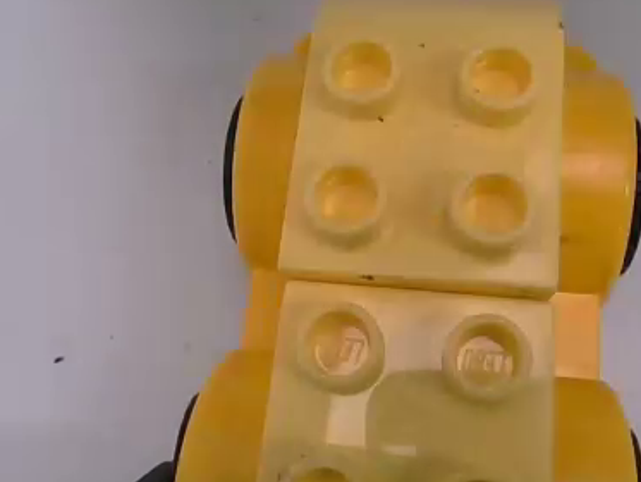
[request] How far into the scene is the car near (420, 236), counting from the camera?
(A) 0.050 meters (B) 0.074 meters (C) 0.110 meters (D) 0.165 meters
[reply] (B)
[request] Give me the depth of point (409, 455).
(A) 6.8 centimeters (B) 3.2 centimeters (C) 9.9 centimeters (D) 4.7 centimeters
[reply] (A)
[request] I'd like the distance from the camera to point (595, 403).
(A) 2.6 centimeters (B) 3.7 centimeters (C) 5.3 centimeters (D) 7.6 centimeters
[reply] (D)
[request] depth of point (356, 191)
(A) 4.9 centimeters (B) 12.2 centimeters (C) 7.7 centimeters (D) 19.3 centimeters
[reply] (C)
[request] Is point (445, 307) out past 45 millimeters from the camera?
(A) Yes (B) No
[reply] (A)
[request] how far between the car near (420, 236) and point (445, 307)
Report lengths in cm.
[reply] 0.8 centimeters
